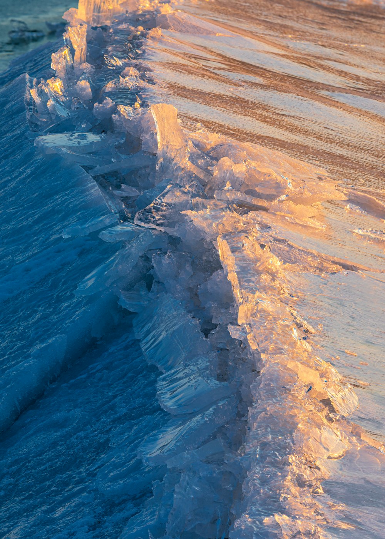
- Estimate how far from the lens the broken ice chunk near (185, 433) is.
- roughly 10.7 feet
